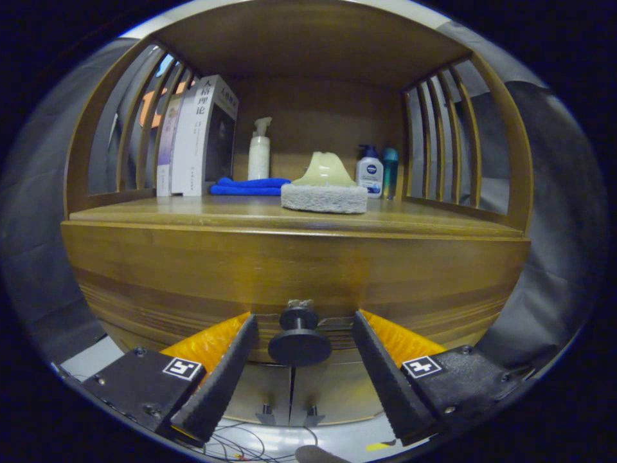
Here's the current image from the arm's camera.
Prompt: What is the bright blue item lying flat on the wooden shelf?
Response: It looks like a folded blue cloth.

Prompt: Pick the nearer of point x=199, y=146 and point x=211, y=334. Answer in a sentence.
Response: Measured from the camera, the closer of point x=199, y=146 and point x=211, y=334 is point x=211, y=334.

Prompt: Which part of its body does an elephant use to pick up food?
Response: An elephant uses its trunk to pick up food.

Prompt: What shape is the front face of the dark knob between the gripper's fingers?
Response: Its front face is round, like a disc.

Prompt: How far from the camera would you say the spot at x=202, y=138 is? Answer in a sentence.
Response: The photo places the spot at x=202, y=138 at a depth of 27.3 centimeters.

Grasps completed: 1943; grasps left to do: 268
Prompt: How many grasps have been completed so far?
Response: 1943 grasps

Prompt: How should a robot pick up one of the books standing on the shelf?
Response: Grip it firmly by the spine and slide it out slowly so the books beside it don't topple.

